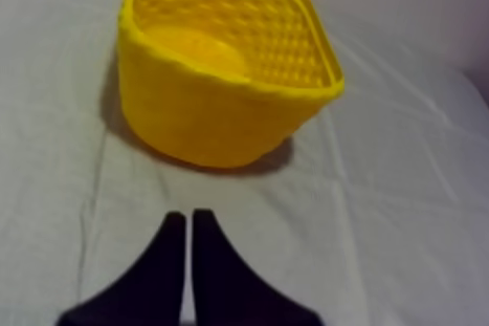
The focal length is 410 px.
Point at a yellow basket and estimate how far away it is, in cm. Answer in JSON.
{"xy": [190, 96], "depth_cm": 25.5}
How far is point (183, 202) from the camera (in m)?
0.298
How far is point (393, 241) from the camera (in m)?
0.342
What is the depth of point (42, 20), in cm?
38.2
